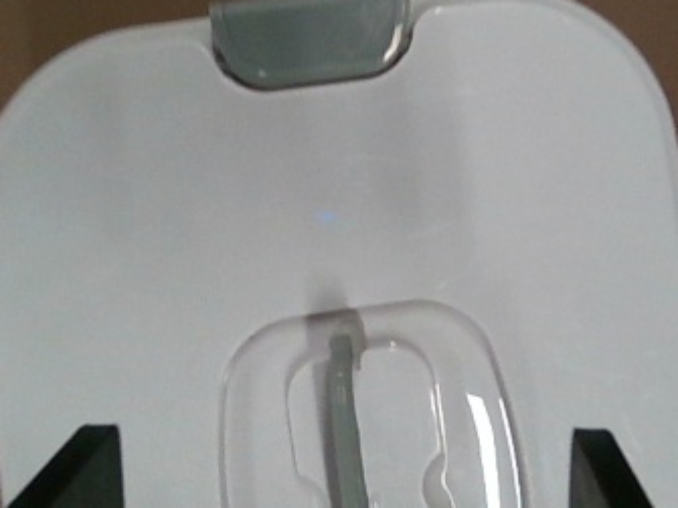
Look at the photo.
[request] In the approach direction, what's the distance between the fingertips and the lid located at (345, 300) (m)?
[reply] approximately 0.10 metres
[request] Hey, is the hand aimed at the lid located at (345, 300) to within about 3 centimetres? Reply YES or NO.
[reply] YES
